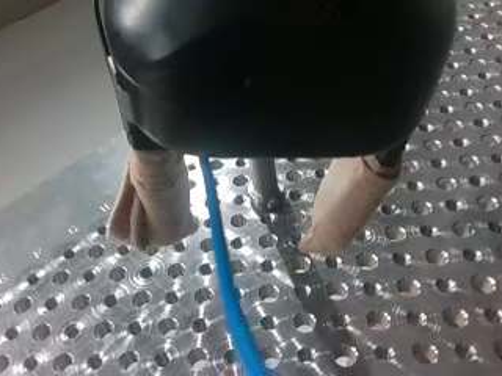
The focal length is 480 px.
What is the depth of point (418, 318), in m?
0.184
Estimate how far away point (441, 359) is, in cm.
17.3
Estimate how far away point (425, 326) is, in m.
0.182
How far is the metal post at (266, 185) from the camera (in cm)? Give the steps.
Actual size ≈ 1.3 cm
Edges: (251, 185), (278, 185)
Size in pixels = 278 - 251 = 27 px
Depth = focal length · actual size / size in pixels = 480 · 1.3 / 27 = 23.1 cm
